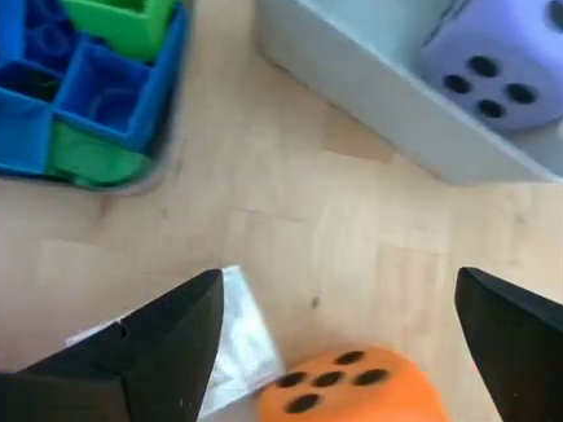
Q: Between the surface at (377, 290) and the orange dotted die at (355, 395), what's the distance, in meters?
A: About 0.087 meters.
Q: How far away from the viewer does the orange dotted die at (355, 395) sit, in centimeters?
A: About 17.9 centimeters.
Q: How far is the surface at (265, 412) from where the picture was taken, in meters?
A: About 0.192 meters.
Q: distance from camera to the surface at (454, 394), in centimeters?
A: About 25.9 centimeters.
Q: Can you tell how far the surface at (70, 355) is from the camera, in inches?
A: About 2.5 inches.
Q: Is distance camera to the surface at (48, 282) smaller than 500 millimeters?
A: Yes.
